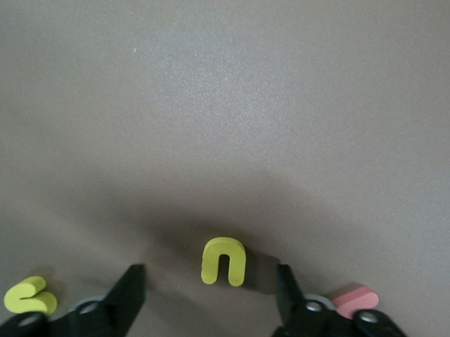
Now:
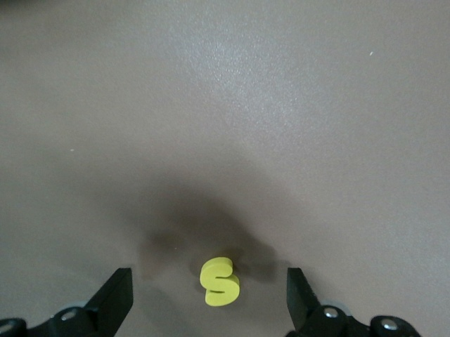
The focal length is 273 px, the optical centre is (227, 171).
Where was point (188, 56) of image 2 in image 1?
out of view
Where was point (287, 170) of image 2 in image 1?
[77, 181]
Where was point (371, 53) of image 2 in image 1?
[132, 53]
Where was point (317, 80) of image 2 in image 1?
[85, 89]
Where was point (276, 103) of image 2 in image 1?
[51, 118]
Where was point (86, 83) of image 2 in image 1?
out of view
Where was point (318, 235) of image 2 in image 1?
[123, 241]
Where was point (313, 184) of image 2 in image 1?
[105, 191]
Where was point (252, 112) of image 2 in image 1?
[30, 131]
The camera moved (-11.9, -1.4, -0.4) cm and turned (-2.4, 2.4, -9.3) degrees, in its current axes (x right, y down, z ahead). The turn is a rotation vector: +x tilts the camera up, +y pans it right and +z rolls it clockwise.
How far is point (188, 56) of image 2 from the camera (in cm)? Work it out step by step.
Match in image 1: out of view, so can't triangulate
Estimated depth ≈ 13.9 cm
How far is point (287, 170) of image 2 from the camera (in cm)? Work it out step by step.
Match in image 1: (77, 181)
Lens distortion: small
With the camera's turn undone = (77, 181) rotated by (2.4, -2.4, 9.3) degrees = (63, 144)
Disparity in x = 63 - 287 = -224 px
Pixels from centre = 63 - 227 = -164 px
Depth = (focal length * move right - pixels from centre * move ahead) / disparity = (273 * (-11.9) - (-164) * (-0.4)) / (-224) = (-3248.7 - 65.6) / (-224) = -3314.3 / (-224) = 14.8 cm
